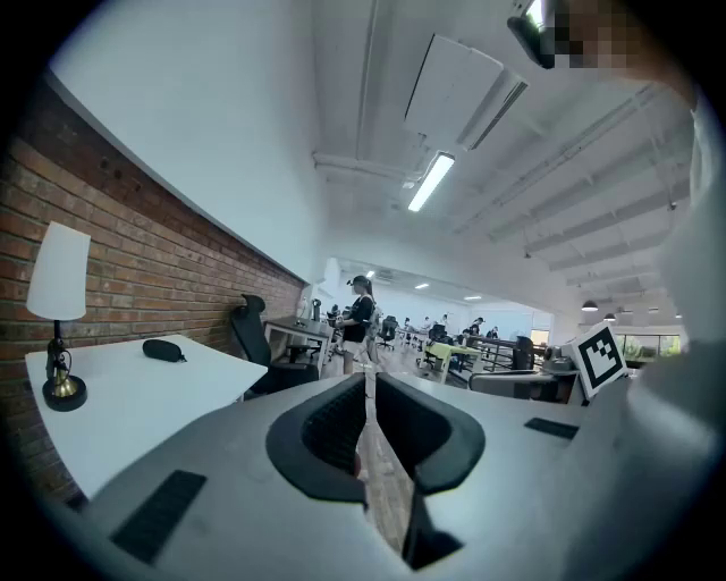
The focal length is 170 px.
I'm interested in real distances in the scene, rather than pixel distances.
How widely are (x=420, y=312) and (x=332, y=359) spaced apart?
257.3 cm

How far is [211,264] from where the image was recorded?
91.5 cm

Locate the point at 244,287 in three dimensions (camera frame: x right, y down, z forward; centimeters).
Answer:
(-111.9, -1.9, 137.0)

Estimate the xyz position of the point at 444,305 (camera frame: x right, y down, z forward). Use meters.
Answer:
(2.132, 0.447, 4.520)

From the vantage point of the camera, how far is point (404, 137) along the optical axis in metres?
1.638

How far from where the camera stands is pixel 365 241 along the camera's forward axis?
362.0cm

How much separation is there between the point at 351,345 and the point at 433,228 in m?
3.120

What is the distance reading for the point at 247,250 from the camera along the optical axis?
130.9 centimetres

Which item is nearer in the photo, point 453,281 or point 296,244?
point 296,244

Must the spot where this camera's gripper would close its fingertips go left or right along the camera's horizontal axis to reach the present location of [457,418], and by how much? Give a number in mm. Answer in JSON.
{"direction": "right", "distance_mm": 27}

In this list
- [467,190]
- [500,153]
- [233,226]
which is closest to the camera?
[233,226]

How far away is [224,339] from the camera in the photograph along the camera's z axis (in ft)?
3.749

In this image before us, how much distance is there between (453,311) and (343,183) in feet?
13.683

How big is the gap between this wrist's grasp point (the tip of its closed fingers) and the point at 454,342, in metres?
3.949

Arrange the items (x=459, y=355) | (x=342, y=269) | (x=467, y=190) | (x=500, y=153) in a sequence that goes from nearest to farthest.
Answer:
1. (x=500, y=153)
2. (x=467, y=190)
3. (x=459, y=355)
4. (x=342, y=269)

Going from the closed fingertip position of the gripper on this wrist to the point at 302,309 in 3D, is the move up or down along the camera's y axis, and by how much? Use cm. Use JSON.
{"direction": "down", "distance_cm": 33.4}

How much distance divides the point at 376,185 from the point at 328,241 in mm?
1538

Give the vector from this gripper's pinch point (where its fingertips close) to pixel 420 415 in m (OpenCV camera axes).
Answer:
(0.016, 0.004, -0.044)

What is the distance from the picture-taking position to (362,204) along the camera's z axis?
10.832ft

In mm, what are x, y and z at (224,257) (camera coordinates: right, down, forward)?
(-1043, -239, 1026)

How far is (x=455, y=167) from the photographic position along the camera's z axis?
202.7 cm

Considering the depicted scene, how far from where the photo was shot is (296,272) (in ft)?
7.819

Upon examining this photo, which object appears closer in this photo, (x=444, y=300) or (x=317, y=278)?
(x=317, y=278)

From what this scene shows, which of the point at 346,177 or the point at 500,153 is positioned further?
the point at 346,177

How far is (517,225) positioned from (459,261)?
1.535 meters

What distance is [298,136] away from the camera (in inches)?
50.52

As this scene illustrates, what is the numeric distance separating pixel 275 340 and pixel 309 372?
4.874 ft
